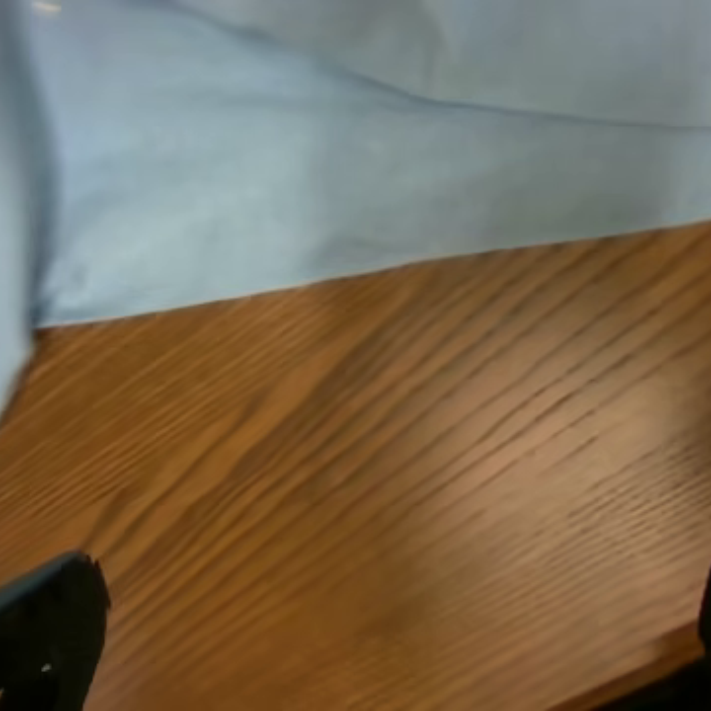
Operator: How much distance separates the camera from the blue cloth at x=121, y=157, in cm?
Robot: About 21.0 cm
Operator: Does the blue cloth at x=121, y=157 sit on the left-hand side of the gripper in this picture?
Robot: Yes
